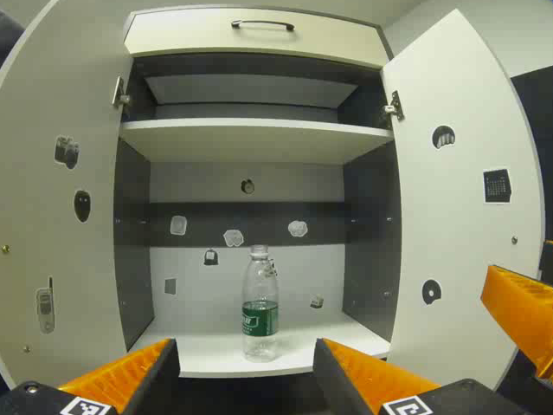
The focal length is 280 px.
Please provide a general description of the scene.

An open cabinet with pale doors and a dark-trimmed interior faces the camera, with a clear plastic bottle bearing a green label standing on its lower shelf. Several small grey and black stickers or patches appear on the doors and the back panel. Orange and black gripper parts extend into view along the lower part of the image.

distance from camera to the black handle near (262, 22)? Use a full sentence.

In camera coordinates, the black handle near (262, 22) has a depth of 40.1 centimeters.

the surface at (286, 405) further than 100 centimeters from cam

No.

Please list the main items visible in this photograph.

A cabinet, a bottle, stickers and gripper fingers.

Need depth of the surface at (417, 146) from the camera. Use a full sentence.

As far as I can tell, the surface at (417, 146) is 37.7 centimeters from the camera.

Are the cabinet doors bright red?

No, the cabinet doors are white.

